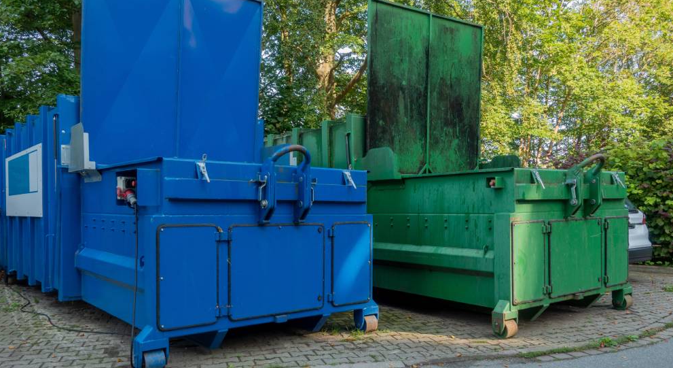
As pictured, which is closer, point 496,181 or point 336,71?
point 496,181

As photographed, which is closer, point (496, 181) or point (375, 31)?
point (496, 181)

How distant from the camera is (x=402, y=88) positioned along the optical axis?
7.92 m

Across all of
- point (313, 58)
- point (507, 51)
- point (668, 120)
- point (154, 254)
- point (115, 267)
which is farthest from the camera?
point (668, 120)

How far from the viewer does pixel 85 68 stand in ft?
18.7

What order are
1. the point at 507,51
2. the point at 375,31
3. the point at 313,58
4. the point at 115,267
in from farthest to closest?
1. the point at 507,51
2. the point at 313,58
3. the point at 375,31
4. the point at 115,267

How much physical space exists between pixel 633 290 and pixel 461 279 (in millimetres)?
3982

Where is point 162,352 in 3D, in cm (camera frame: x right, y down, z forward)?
(-137, 132, 427)

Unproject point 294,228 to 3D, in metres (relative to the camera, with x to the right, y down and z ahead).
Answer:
(-0.39, 0.42, 5.01)

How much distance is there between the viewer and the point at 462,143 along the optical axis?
8.55m

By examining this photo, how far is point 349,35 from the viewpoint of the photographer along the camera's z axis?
1411 centimetres

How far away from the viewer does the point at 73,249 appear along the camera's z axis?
6108 millimetres

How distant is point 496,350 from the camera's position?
4983 mm

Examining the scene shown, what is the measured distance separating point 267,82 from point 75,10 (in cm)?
495

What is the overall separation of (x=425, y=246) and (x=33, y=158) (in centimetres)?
512

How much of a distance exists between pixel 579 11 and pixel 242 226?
69.9 ft

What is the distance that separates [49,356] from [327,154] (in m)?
4.66

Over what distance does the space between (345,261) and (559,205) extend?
8.14 ft

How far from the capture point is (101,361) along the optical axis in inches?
184

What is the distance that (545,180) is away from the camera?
18.6 ft

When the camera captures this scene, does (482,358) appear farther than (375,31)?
No

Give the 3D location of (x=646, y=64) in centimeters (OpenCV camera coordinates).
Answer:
(1492, -576, 2541)

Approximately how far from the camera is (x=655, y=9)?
855 inches
